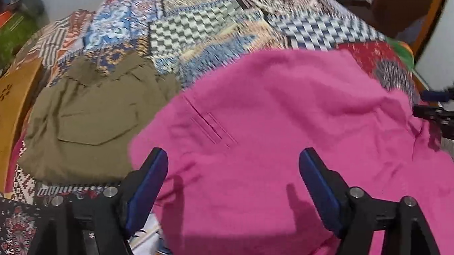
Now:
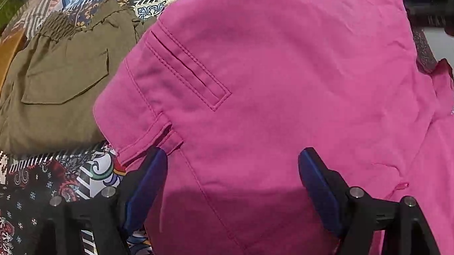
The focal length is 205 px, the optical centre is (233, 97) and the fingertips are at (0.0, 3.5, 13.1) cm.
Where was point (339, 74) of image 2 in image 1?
[326, 134]
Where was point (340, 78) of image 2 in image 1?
[327, 136]
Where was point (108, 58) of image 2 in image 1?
[137, 109]
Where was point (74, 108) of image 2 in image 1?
[109, 149]
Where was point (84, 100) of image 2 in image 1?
[118, 144]
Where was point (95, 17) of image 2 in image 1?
[119, 66]
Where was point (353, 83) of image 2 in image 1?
[337, 139]
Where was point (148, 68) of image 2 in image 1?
[181, 123]
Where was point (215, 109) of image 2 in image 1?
[227, 154]
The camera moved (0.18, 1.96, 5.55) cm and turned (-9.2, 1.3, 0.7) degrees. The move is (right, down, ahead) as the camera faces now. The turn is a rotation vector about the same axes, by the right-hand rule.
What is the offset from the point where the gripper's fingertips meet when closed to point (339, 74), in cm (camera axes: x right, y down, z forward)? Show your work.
In image 1: (326, 134)
Lens distortion: too large to triangulate
Depth by eye ~ 12.2 cm
Right of the camera ~ 7.0 cm
Down from the camera ~ -1.5 cm
Offset = (right, down, depth) - fingertips = (7.0, -1.5, 12.2) - (0.0, 3.5, 13.1) = (7.0, -5.0, -0.9) cm
Is that point where the fingertips would close? no
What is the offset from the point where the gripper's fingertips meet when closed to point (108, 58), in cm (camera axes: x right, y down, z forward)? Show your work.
In image 1: (137, 109)
Lens distortion: too large to triangulate
Depth by eye ~ 18.6 cm
Right of the camera ~ -13.3 cm
Down from the camera ~ -4.2 cm
Offset = (right, down, depth) - fingertips = (-13.3, -4.2, 18.6) - (0.0, 3.5, 13.1) = (-13.3, -7.7, 5.5) cm
Is that point where the fingertips would close? no
